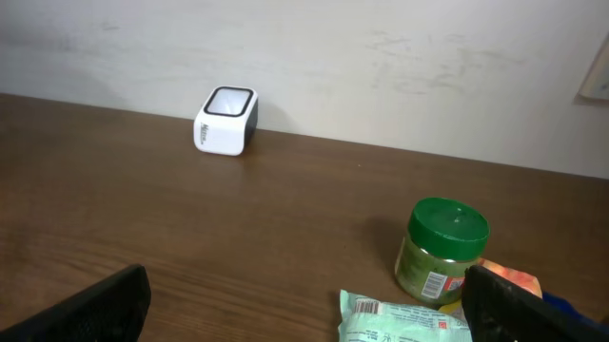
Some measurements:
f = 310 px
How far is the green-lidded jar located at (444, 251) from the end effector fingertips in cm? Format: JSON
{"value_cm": 20.6}
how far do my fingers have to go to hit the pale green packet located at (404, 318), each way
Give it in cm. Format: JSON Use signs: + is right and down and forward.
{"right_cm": 7.7, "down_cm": 12.7, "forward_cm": 9.3}
